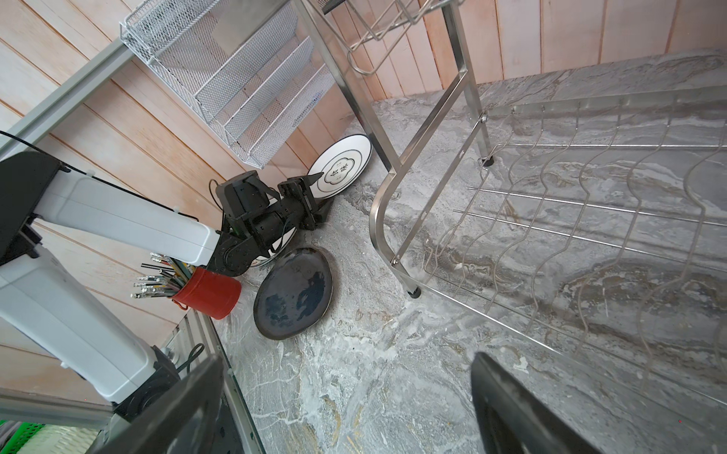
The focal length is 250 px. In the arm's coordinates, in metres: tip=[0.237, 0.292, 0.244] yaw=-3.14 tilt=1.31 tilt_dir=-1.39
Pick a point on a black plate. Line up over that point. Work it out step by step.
Black plate: pixel (296, 289)
Where the gripper would land: (481, 441)
Error right in the picture ≈ -0.244 m
Error up in the picture ≈ 0.222 m
Picture right, in the arm's axes = (cos(yaw), sin(yaw)) = (cos(-3.14), sin(-3.14)) = (-1.000, -0.002)
Picture up, in the arm's axes = (-sin(yaw), cos(yaw)) = (0.002, -1.000)
Move = error right × picture right + error up × picture up = -0.244 × (-1.000, -0.002) + 0.222 × (0.002, -1.000) = (0.244, -0.222) m
Target = tip + move = (0.237, 0.292) + (0.244, -0.222) = (0.481, 0.070) m
Length of the move = √(0.244² + (-0.222)²) = 0.330 m
Lined up before moving (within 0.02 m)? 0.330 ≥ 0.02, so no
